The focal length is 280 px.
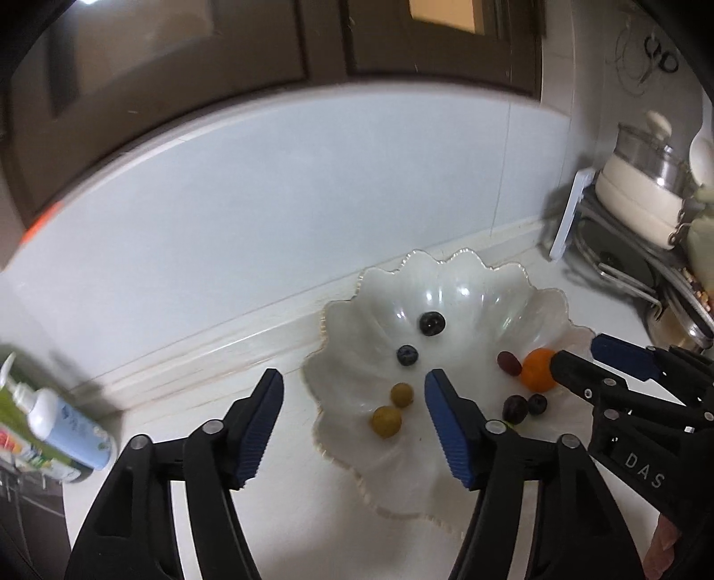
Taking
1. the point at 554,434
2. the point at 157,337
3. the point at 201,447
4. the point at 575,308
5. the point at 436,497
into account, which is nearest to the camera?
the point at 201,447

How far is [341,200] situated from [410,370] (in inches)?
7.20

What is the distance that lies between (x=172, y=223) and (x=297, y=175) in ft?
0.36

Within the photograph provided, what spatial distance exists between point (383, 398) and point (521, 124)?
372 mm

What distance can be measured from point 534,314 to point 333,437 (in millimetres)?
250

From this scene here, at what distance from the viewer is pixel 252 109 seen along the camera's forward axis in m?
0.16

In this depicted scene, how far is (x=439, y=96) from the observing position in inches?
7.74

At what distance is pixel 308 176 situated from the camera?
0.690ft

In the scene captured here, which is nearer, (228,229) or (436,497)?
(436,497)

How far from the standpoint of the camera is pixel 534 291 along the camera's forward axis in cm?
26.8

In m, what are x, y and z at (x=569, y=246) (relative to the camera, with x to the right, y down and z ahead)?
(0.411, -0.106, 0.400)

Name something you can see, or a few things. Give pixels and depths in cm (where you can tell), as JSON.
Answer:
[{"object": "white scalloped bowl", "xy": [463, 281], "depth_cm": 30.4}, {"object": "blueberry", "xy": [407, 355], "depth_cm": 27.3}, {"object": "dark grape", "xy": [431, 322], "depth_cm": 29.0}, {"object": "lotion bottle", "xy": [67, 424]}]

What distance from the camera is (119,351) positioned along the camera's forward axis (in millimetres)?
223

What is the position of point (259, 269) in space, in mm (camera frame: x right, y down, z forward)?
(-90, -31, 250)

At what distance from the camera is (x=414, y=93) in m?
0.19

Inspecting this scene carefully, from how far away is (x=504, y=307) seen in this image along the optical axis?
0.947ft

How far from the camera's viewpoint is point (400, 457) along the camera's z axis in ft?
0.69
